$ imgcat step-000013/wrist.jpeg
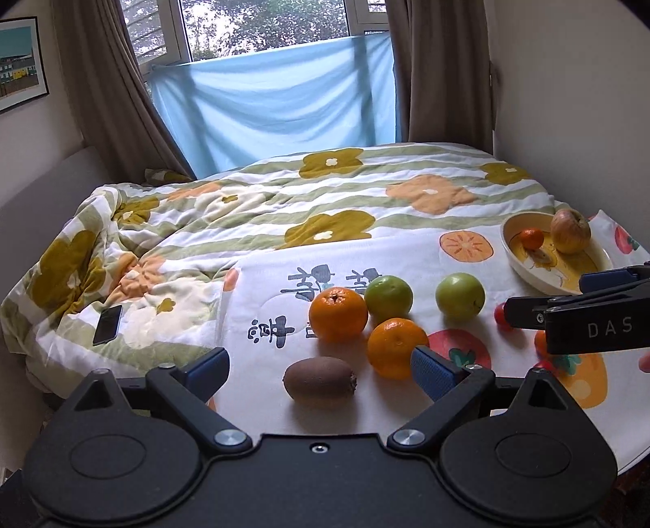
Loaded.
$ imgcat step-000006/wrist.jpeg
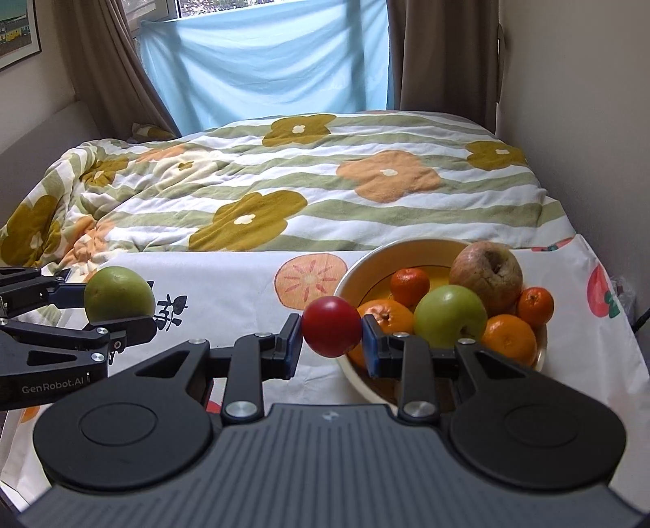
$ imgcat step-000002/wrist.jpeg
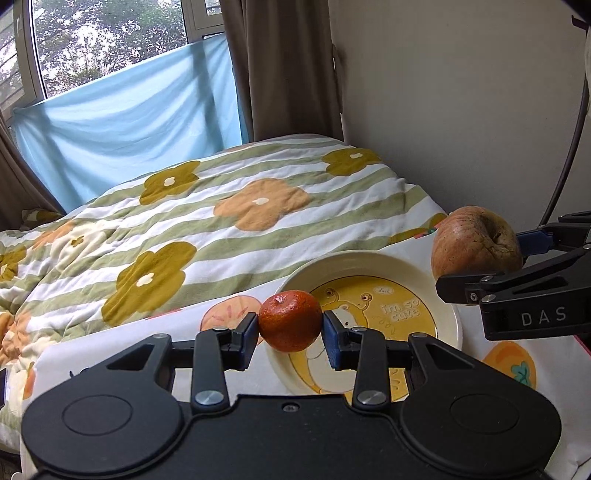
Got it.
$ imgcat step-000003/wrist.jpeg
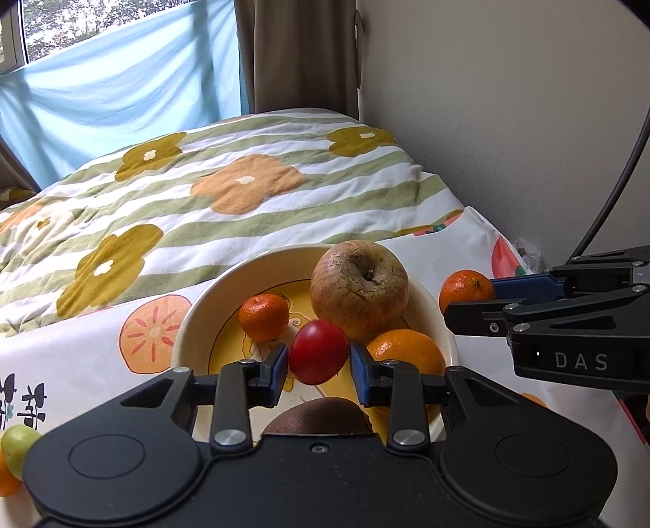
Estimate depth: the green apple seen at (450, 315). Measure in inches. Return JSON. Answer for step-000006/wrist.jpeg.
{"value_in": 7.4}
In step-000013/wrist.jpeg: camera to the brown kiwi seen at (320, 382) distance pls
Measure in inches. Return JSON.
{"value_in": 9.6}
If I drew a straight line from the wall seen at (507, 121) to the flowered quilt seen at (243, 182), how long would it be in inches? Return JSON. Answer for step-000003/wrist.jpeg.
{"value_in": 27.7}
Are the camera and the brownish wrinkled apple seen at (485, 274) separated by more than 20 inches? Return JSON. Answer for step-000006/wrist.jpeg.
{"value": false}
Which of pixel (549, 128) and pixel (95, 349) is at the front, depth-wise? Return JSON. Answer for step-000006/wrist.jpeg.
{"value": "pixel (95, 349)"}
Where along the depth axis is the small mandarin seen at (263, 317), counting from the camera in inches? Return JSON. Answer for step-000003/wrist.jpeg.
{"value_in": 8.3}
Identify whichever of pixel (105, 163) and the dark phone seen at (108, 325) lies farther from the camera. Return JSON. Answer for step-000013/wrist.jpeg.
{"value": "pixel (105, 163)"}
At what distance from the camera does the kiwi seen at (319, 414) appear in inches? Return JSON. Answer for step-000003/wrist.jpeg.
{"value_in": 6.3}
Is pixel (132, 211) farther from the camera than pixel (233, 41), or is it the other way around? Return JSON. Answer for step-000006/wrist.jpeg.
{"value": "pixel (233, 41)"}
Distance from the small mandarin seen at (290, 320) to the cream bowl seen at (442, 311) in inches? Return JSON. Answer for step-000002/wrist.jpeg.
{"value_in": 7.9}
